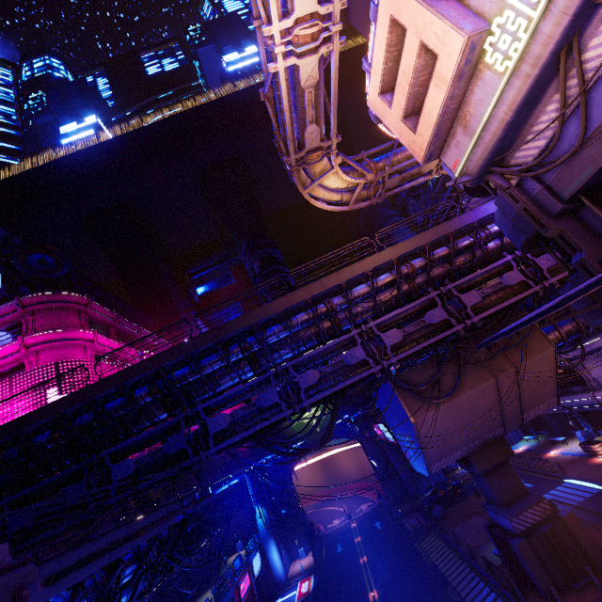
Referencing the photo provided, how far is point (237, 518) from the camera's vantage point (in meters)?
42.1

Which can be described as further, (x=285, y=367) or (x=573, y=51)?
(x=285, y=367)

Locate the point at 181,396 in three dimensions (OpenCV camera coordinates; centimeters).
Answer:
(-625, 498, 1569)

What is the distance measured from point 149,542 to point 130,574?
0.91 meters

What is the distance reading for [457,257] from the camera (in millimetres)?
17781

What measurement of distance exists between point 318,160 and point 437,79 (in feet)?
27.0

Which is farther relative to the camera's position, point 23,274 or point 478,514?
point 23,274

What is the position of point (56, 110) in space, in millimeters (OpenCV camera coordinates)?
(-59857, -46709, 73812)

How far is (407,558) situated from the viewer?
2767 cm

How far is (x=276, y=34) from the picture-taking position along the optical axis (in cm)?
967

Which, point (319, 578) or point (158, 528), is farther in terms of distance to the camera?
point (319, 578)

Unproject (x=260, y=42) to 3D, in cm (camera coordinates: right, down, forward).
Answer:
(-154, -974, 1135)

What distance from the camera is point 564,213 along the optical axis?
25.6 ft

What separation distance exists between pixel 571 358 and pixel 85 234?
8225cm

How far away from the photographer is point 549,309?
3.98 m

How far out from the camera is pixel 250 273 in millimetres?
59969

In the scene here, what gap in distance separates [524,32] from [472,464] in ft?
71.7

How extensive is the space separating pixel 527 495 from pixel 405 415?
9.46 metres

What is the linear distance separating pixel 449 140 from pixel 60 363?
33569 millimetres

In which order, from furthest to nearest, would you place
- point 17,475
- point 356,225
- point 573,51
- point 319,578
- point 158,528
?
point 356,225 > point 319,578 > point 17,475 > point 158,528 > point 573,51

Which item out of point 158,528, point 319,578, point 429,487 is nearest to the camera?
point 158,528

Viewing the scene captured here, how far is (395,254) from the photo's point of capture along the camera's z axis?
15.8m

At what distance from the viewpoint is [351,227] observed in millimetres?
67375
